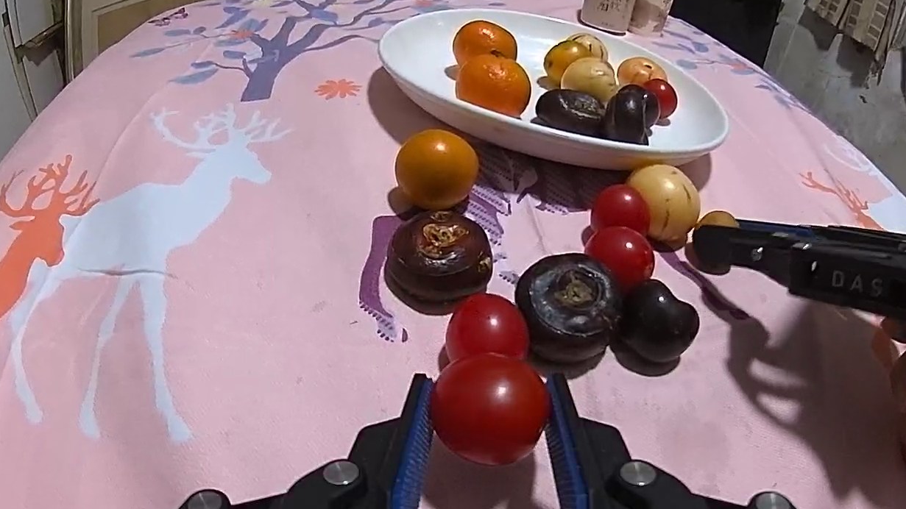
<question>Please state whether the red cherry tomato @ [487, 404] is down or up from the orange fruit @ [495, 82] in the image frame.</question>
<answer>down</answer>
<question>To move the orange fruit @ [495, 82] onto the spot where the white oval plate @ [418, 46] is, which way and how far in camera left/right, up/down and forward/back? [cm] A rough figure will do.</question>
<answer>6 to the left; 7 up; 7 forward</answer>
<question>Would getting the orange fruit @ [495, 82] to the red cherry tomato @ [487, 404] involve moving it closer to the camera or farther from the camera?</question>
<answer>closer</answer>
<question>Would you say the red cherry tomato @ [487, 404] is narrower than 1 centimeter?</question>
<answer>No.</answer>
